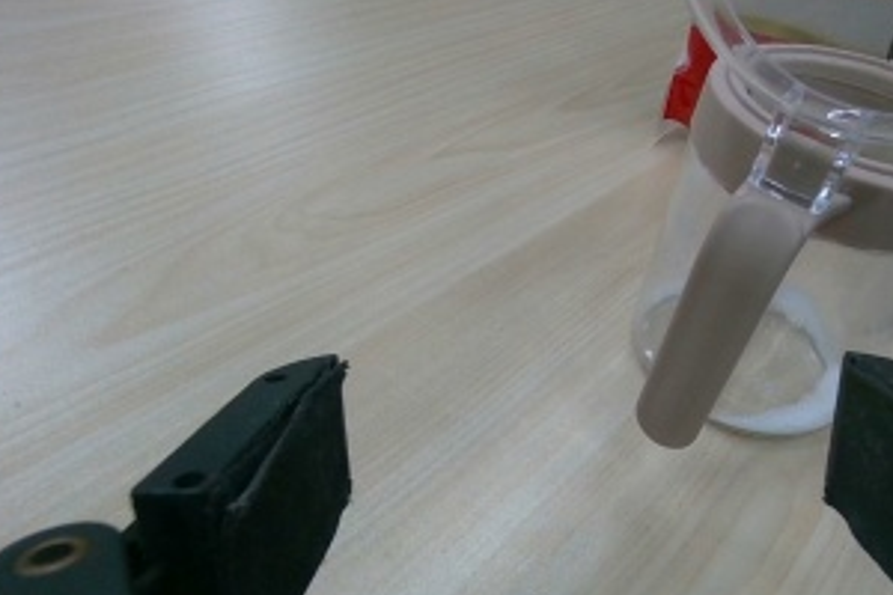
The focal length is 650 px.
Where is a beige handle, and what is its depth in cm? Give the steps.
Pixel: (760, 230)
Opposite edges: (682, 298), (749, 336)
Size in pixels = sqrt((749 - 682)^2 + (336 - 298)^2) = 77 px
Real size ≈ 1.7 cm
Distance from the camera = focal length * real size / size in pixels = 650 * 1.7 / 77 = 14.4 cm
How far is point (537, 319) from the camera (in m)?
0.231
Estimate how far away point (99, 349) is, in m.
0.197
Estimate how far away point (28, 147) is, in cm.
26.3
